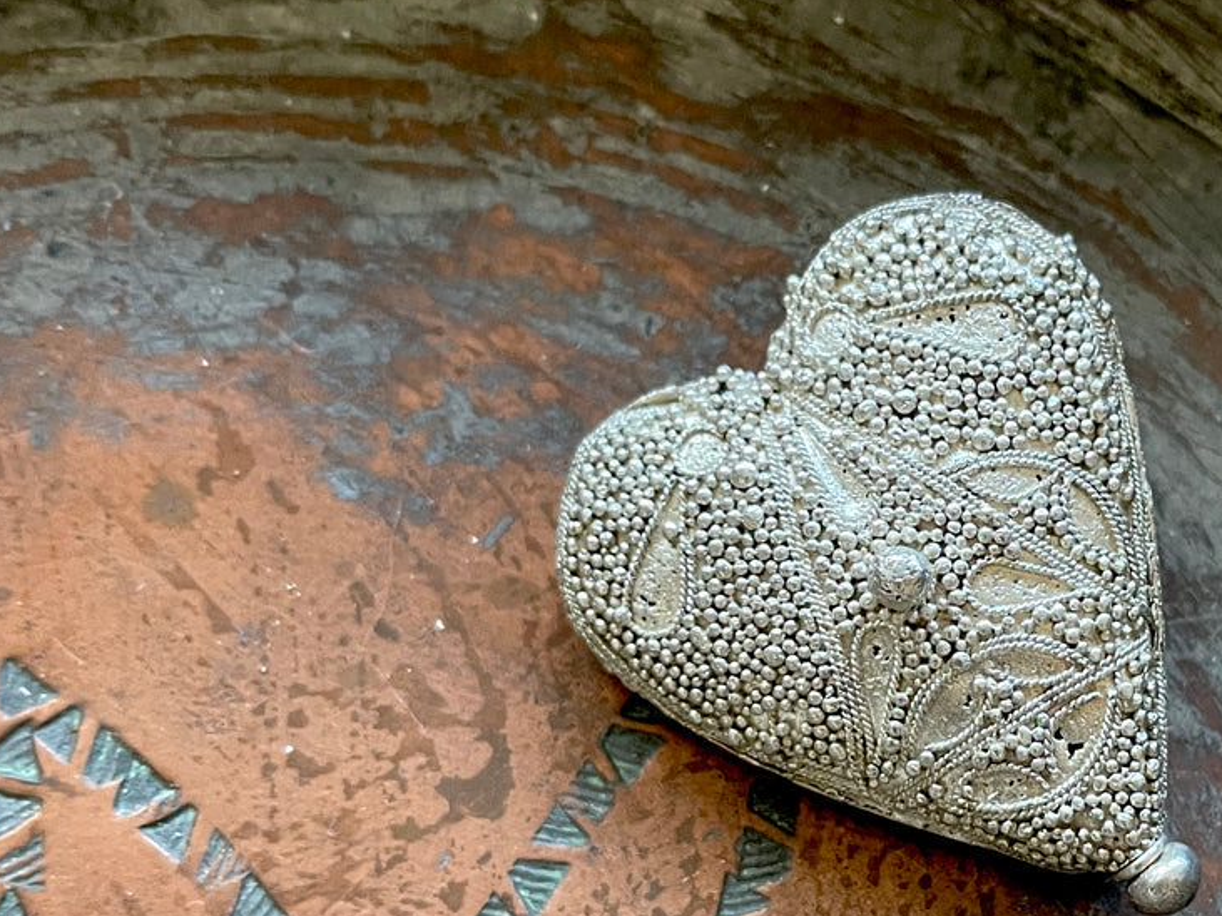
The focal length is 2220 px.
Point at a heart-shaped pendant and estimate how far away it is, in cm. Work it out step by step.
Pixel: (906, 550)
Opposite edges: (786, 291), (1160, 911)
Apparent size = √((1160 - 786)² + (911 - 291)²) = 724 px
Physical size ≈ 4.0 cm
Depth = focal length × physical size / apparent size = 2220 × 4.0 / 724 = 12.3 cm
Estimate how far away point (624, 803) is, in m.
0.130
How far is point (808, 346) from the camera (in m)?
0.125
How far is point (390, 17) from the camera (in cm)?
13.4
